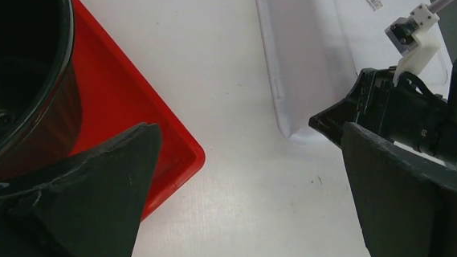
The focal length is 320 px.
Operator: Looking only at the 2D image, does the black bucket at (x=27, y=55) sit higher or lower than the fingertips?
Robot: Higher
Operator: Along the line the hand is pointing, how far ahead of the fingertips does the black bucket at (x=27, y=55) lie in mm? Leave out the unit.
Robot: 226
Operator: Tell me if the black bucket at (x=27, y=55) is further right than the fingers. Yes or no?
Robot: No
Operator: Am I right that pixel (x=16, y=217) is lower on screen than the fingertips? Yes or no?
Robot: Yes
